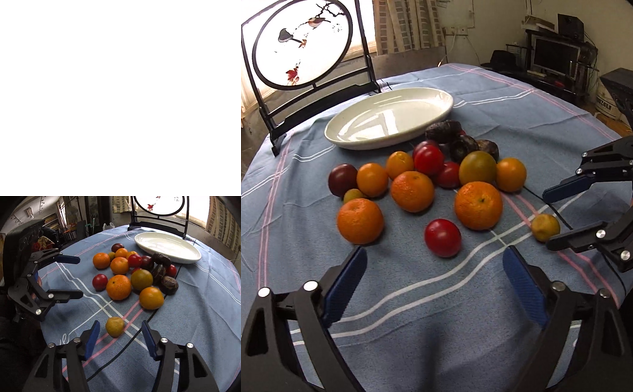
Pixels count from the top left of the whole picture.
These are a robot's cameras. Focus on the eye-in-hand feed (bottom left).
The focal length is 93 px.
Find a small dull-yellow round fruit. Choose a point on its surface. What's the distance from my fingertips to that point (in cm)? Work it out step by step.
Where the fingertips would meet: at (121, 324), depth: about 12.9 cm
Small dull-yellow round fruit: at (115, 326), depth: about 11.5 cm
Ahead = object depth - fingertip depth = 11.5 - 12.9 = -1.4 cm
Right of the fingertips: about -0.9 cm
Down from the fingertips: about -0.1 cm
Total distance = sqrt(ahead^2 + right^2 + down^2) = sqrt((-1.4)^2 + (-0.9)^2 + (-0.1)^2) = 1.7 cm
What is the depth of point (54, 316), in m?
0.142
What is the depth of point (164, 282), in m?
0.159
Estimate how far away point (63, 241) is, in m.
2.594
